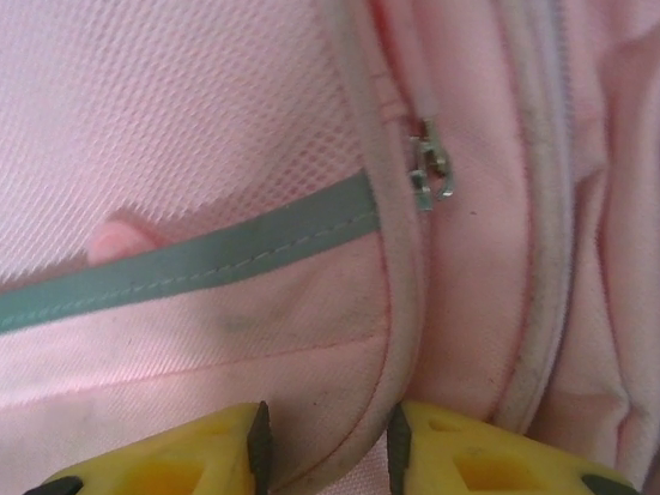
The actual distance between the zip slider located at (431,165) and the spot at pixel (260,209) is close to four centimetres.
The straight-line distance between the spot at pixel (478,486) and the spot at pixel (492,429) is one centimetre.
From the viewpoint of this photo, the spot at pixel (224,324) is eleven centimetres away.
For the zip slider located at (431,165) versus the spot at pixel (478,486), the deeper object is the zip slider located at (431,165).
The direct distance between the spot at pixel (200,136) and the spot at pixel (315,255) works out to three centimetres.
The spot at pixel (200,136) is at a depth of nine centimetres.
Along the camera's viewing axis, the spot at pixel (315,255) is ten centimetres out.
